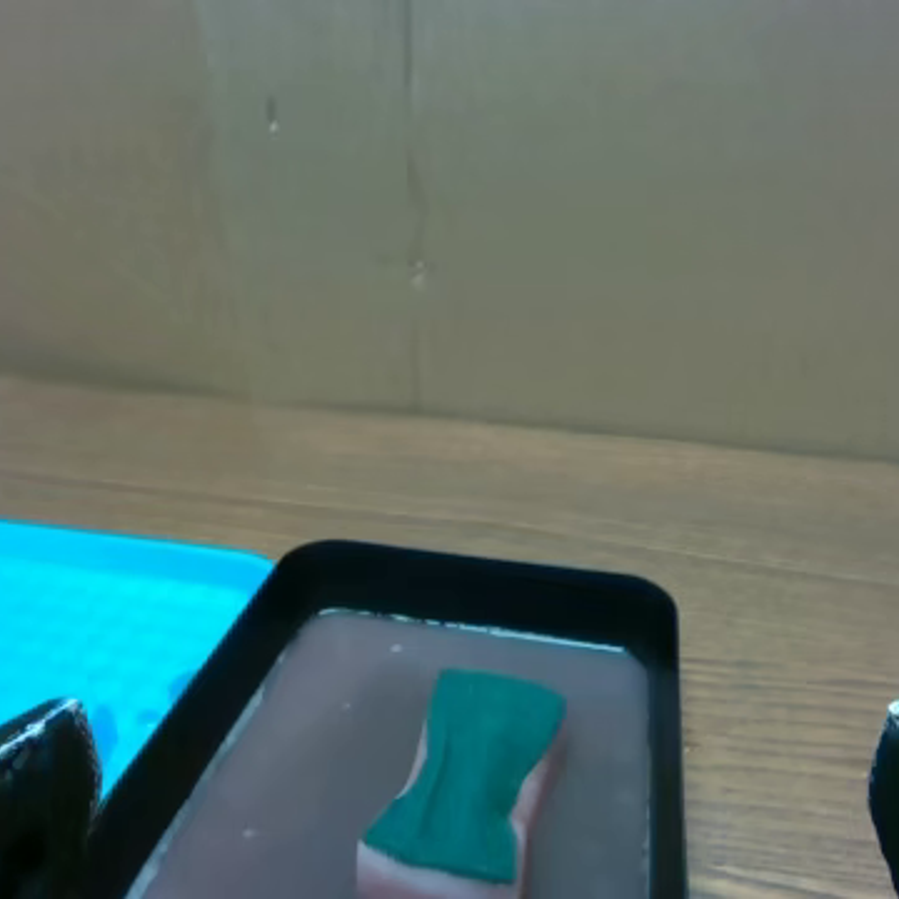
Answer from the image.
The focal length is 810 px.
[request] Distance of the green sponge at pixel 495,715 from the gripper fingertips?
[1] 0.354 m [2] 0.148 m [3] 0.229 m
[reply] [3] 0.229 m
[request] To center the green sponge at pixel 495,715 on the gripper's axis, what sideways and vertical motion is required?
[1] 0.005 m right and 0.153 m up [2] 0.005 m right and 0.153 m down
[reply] [2] 0.005 m right and 0.153 m down
